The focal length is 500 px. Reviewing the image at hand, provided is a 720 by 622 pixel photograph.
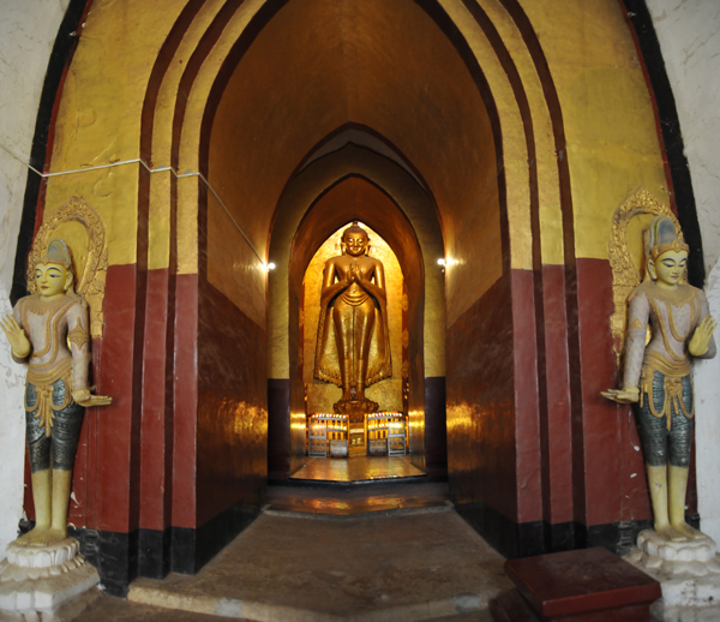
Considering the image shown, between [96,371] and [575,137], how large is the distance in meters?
3.66

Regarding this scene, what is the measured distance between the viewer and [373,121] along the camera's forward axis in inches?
244

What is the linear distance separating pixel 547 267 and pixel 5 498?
4109mm

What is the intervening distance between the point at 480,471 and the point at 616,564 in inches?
63.0

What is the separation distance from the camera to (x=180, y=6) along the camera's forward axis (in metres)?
3.76

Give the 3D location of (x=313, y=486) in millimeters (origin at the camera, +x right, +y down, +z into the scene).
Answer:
(-576, 2192, 6270)

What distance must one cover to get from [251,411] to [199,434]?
4.09 ft

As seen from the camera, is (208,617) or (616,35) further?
(616,35)

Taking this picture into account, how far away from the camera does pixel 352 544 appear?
413cm

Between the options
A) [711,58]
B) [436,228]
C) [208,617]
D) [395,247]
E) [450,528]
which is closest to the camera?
[208,617]

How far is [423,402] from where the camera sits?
7.18 metres

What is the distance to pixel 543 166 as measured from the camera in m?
3.63

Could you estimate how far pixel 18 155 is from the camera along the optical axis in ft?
12.0

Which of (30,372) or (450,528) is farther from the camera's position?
(450,528)

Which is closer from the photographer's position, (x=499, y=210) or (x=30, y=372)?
(x=30, y=372)

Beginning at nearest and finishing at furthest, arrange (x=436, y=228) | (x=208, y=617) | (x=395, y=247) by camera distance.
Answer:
(x=208, y=617) < (x=436, y=228) < (x=395, y=247)

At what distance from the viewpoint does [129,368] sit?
332 cm

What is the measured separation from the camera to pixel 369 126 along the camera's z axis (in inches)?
251

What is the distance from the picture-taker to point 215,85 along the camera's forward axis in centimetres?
396

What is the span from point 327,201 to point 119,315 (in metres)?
5.23

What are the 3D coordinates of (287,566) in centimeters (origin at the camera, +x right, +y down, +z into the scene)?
(-52, 184, 362)

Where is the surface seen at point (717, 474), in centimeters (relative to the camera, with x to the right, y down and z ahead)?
(239, 110, 337)

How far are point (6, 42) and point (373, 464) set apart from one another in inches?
252
